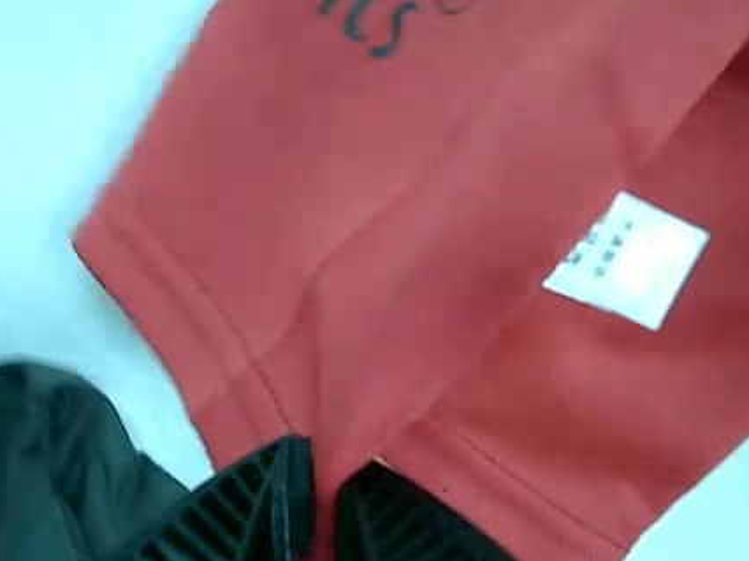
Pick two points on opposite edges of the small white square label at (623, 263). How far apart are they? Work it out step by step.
True span: about 2.8 cm
Edge pixels: (601, 310), (653, 204)
Apparent span = sqrt((653 - 601)^2 + (310 - 204)^2) = 118 px
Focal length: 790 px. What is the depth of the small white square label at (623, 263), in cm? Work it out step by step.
Distance from the camera = focal length * true span / apparent span = 790 * 2.8 / 118 = 18.7 cm
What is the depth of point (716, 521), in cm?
22.2
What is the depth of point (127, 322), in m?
0.213
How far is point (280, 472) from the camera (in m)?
0.120
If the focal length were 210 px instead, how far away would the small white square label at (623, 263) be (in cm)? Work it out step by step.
Distance from the camera = focal length * true span / apparent span = 210 * 2.8 / 118 = 5.0 cm
